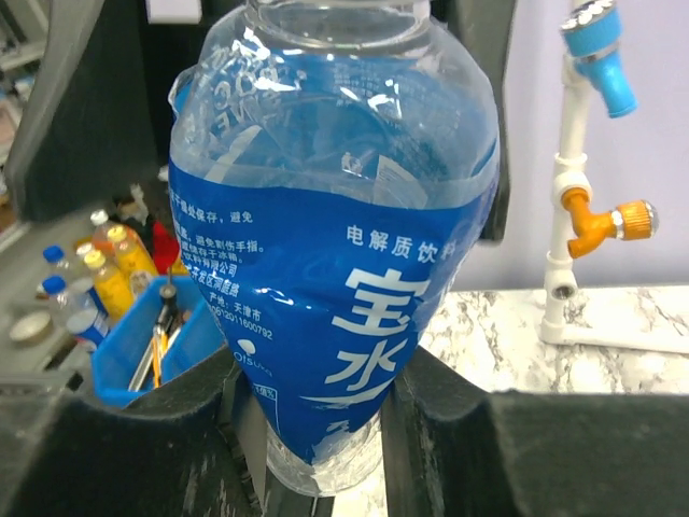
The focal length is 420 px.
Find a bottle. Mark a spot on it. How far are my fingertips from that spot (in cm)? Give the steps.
Where the fingertips would meet: at (331, 317), depth ≈ 14.9 cm
Bottle: at (335, 238), depth ≈ 6.8 cm
Forward = object depth - fingertip depth = 6.8 - 14.9 = -8.1 cm
Right of the fingertips ≈ 0.4 cm
Down from the fingertips ≈ -2.3 cm
Distance = √(forward² + right² + down²) = √((-8.1)² + 0.4² + (-2.3)²) = 8.4 cm
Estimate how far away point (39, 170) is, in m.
0.088
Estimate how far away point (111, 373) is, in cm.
72.0
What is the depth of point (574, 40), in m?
0.322
